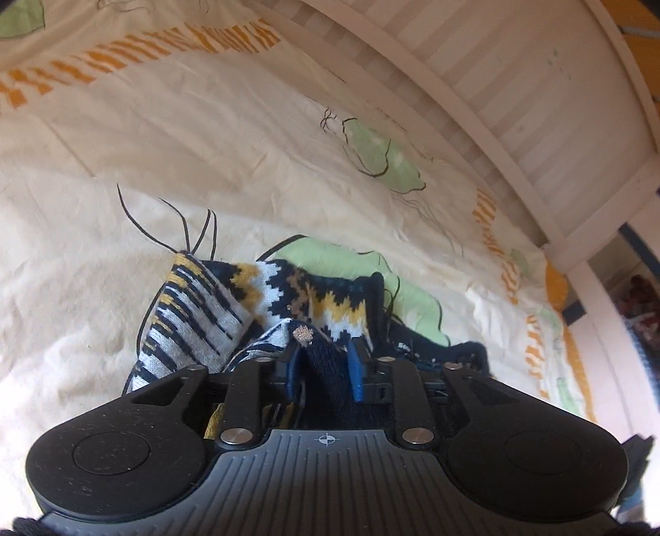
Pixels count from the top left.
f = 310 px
Estimate depth: pixel (498, 396).
a. 1.3 inches
b. 2.9 inches
c. 6.4 inches
Answer:
b
Report the point-to-point distance between pixel (255, 206) and pixel (498, 396).
a. 41.0 inches
b. 18.9 inches
c. 8.7 inches
Answer:
c
How far away from the viewer does pixel (201, 205) sit?
a. 7.9 inches
b. 3.8 inches
Answer:
a
Work out how much farther pixel (445, 69) lies from the camera than pixel (255, 206) does.
a. 19.8 inches
b. 11.1 inches
Answer:
a
